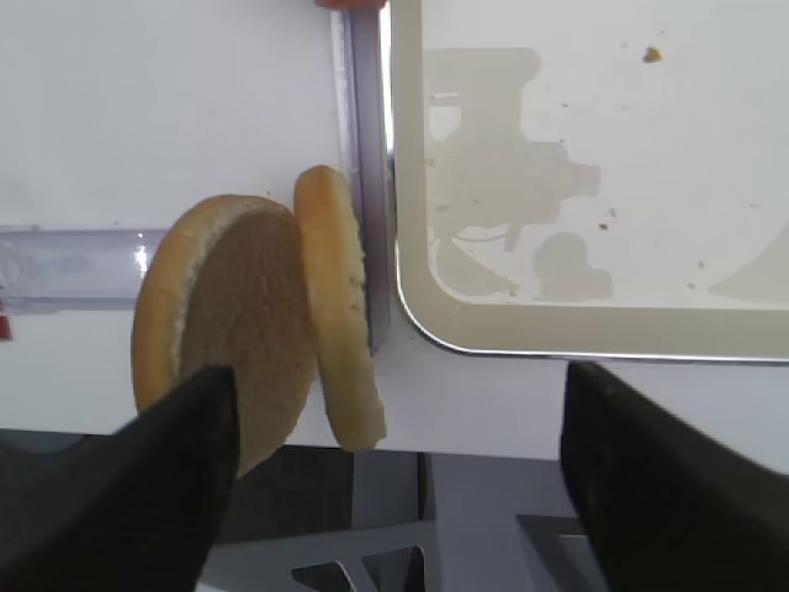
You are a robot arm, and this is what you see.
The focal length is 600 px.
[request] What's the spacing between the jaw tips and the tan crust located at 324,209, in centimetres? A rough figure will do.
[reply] Distance is 7 cm.
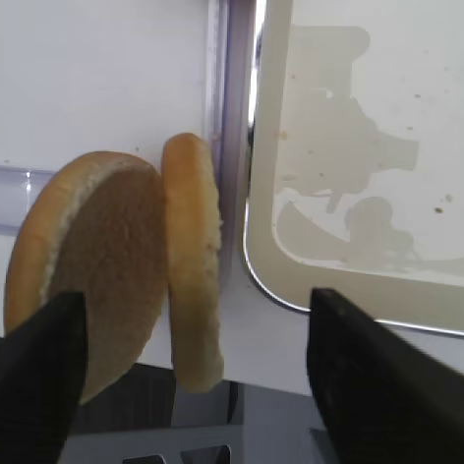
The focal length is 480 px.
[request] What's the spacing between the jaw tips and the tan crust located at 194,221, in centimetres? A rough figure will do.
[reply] Distance is 3 cm.
